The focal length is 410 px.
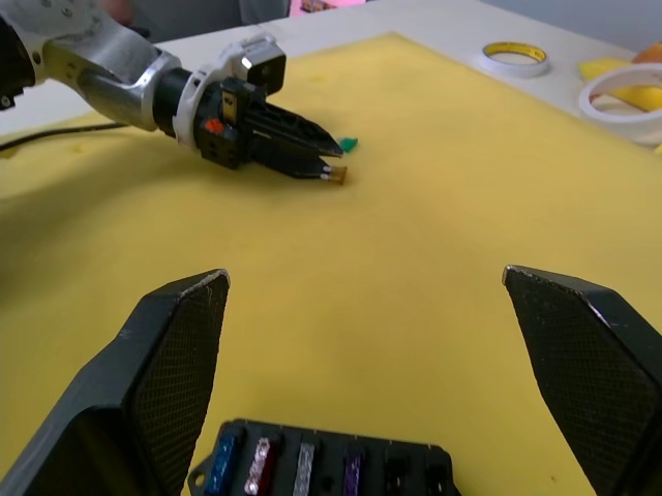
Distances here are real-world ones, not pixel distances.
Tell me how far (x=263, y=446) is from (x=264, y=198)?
0.189 m

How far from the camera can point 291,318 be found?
0.733 ft

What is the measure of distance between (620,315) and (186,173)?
31.7cm

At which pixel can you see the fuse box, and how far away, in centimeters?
(322,459), 15.8 centimeters

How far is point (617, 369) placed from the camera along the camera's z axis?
6.4cm

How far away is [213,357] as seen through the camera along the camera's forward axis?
9.2cm

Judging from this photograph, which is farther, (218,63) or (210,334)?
(218,63)

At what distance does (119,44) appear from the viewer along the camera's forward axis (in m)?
0.288

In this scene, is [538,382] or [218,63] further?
[218,63]

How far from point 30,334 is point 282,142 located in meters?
0.193

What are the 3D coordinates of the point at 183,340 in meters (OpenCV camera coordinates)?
(-0.027, 0.017, 0.073)

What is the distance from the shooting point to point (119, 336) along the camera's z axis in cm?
6.6

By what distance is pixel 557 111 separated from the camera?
1.342 ft

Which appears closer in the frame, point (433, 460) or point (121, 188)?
point (433, 460)

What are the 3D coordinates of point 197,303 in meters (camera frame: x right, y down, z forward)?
(-0.027, 0.011, 0.081)

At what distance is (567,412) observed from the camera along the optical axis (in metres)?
0.078

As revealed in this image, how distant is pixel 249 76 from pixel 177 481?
0.953ft

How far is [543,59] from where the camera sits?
531 millimetres
